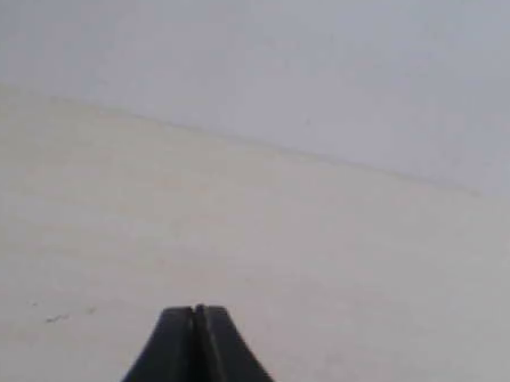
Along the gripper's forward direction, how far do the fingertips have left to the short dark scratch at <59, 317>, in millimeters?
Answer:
221mm
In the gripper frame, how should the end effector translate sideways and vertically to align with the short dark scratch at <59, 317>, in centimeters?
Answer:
8.7cm to the left, then 13.3cm down
